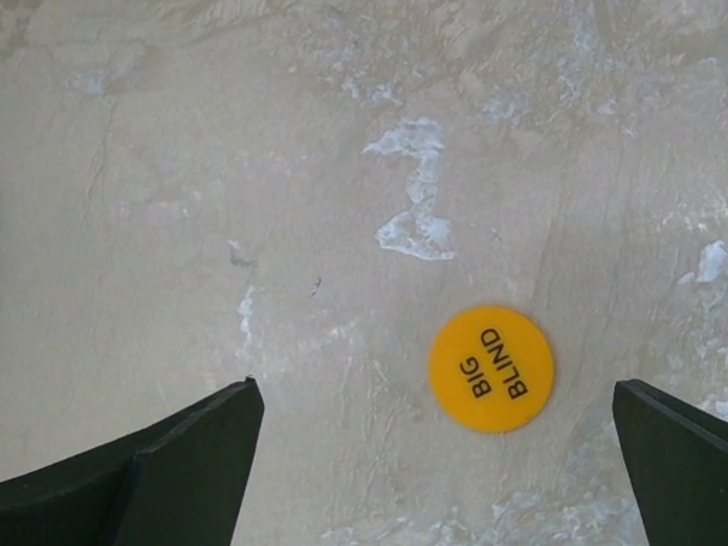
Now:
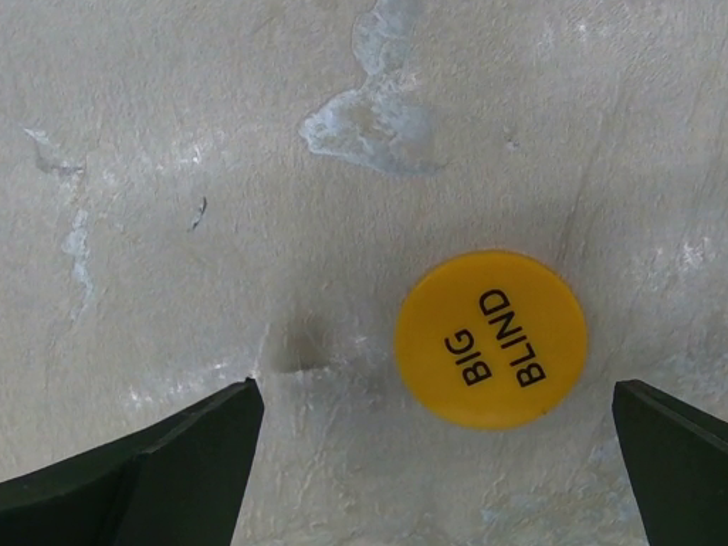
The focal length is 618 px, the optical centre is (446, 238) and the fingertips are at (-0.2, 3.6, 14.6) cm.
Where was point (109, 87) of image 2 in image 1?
[275, 216]
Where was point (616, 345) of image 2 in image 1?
[576, 370]
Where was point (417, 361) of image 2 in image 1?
[443, 381]
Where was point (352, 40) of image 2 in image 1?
[405, 184]
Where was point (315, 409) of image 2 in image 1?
[378, 419]
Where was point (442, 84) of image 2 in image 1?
[455, 206]
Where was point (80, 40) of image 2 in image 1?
[263, 192]
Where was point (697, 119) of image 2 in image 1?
[609, 218]
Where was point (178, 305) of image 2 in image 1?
[298, 346]
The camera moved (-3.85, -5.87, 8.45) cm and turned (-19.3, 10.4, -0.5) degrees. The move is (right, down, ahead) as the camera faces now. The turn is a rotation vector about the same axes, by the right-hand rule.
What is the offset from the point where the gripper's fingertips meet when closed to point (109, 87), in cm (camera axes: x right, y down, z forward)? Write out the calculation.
In image 1: (275, 216)
Lens distortion: small
Corrected for the turn = (275, 216) rotated by (19.3, -10.4, 0.5) degrees = (128, -17)
Disparity in y = -17 - 87 = -104 px
Pixels from centre = -17 - 238 = -255 px
Depth = (focal length × move down - pixels from centre × move ahead) / disparity = (618 × (-5.87) - (-255) × 8.45) / (-104) = (-3627.66 - (-2154.75)) / (-104) = -1472.91 / (-104) = 14.2 cm
Right of the camera = (x - centre x) × depth / focal length = (109 - 446) × 14.2 / 618 = -7.7 cm
Down from the camera = (y - centre y) × depth / focal length = (87 - 238) × 14.2 / 618 = -3.5 cm
Offset = (right, down, depth) - fingertips = (-7.7, -3.5, 14.2) - (-0.2, 3.6, 14.6) = (-7.5, -7.1, -0.4) cm
If I closed now, would that point be between the fingertips? no
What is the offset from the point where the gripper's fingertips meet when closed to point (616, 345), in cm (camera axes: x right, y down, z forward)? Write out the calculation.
In image 1: (576, 370)
Lens distortion: small
Corrected for the turn = (576, 370) rotated by (19.3, -10.4, 0.5) degrees = (460, 159)
Disparity in y = 159 - 345 = -186 px
Pixels from centre = 159 - 238 = -79 px
Depth = (focal length × move down - pixels from centre × move ahead) / disparity = (618 × (-5.87) - (-79) × 8.45) / (-186) = (-3627.66 - (-667.55)) / (-186) = -2960.11 / (-186) = 15.9 cm
Right of the camera = (x - centre x) × depth / focal length = (616 - 446) × 15.9 / 618 = 4.4 cm
Down from the camera = (y - centre y) × depth / focal length = (345 - 238) × 15.9 / 618 = 2.8 cm
Offset = (right, down, depth) - fingertips = (4.4, 2.8, 15.9) - (-0.2, 3.6, 14.6) = (4.6, -0.8, 1.3) cm
If I closed now, would that point be between the fingertips? maybe
